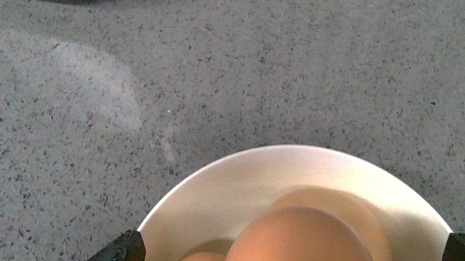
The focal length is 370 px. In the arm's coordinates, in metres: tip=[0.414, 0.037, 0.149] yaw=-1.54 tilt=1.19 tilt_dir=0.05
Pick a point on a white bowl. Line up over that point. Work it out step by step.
White bowl: at (205, 211)
Spot straight below the gripper: (285, 242)
Error right in the picture ≈ -0.030 m
Error up in the picture ≈ 0.029 m
Picture right, in the arm's axes = (cos(yaw), sin(yaw)) = (cos(-1.54), sin(-1.54)) = (0.031, -1.000)
Picture up, in the arm's axes = (-sin(yaw), cos(yaw)) = (1.000, 0.031)
Move = error right * picture right + error up * picture up = -0.030 * (0.031, -1.000) + 0.029 * (1.000, 0.031) = (0.028, 0.031) m
New position = tip + move = (0.414, 0.037) + (0.028, 0.031) = (0.442, 0.068) m
Distance to move = sqrt(0.028^2 + 0.031^2) = 0.042 m
Lined up to begin with (within 0.02 m)? 0.042 >= 0.02, so no
